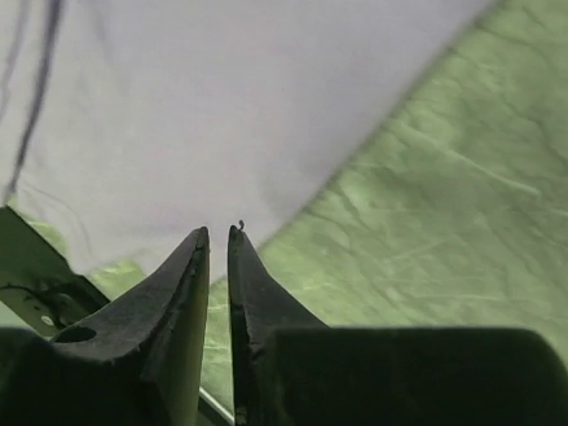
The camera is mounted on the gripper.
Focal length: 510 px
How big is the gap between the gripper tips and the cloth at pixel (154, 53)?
7.7 centimeters

